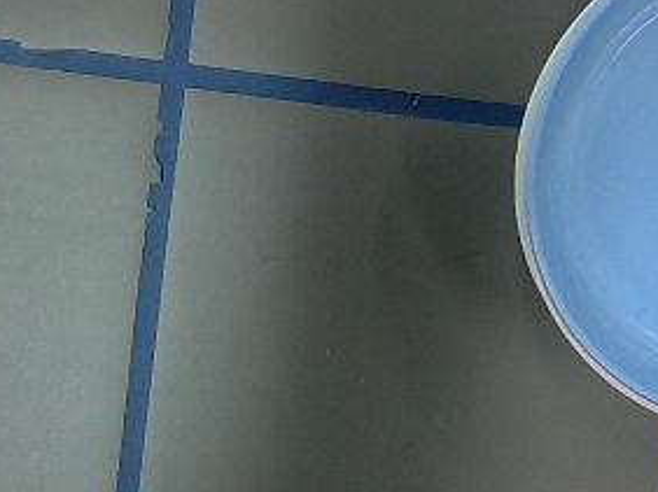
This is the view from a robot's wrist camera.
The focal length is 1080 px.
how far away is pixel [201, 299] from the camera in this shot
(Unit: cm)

The depth is 47 cm.

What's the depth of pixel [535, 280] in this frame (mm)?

I'd estimate 435 mm.

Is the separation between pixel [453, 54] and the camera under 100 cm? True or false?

true

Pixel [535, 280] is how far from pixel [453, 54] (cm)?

About 10 cm.

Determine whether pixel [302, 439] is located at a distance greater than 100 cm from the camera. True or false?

false

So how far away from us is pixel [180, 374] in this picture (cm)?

I'd say 47 cm.

